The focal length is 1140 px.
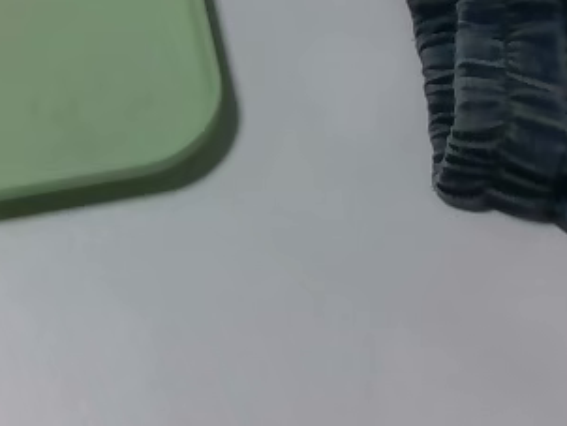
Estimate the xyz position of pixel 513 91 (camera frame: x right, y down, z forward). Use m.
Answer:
(0.077, -0.041, 0.392)

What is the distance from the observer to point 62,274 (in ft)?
1.27

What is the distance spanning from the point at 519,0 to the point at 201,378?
0.569 ft

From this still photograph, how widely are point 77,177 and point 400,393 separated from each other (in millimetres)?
135

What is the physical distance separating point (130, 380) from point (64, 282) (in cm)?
4.2

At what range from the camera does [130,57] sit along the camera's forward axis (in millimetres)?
429

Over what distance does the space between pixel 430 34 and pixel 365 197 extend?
2.58 inches

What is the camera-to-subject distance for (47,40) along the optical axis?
0.43 metres

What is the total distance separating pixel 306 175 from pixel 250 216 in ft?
0.09

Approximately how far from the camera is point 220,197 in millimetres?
404

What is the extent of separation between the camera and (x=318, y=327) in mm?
382

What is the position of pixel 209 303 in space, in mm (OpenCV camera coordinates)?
(-25, 30, 385)

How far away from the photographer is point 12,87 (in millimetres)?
422

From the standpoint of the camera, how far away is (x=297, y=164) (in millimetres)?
411

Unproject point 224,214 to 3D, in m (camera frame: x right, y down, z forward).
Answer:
(-0.021, 0.001, 0.401)

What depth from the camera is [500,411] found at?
14.60 inches

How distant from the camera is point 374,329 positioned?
0.38 meters

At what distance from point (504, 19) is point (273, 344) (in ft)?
0.46
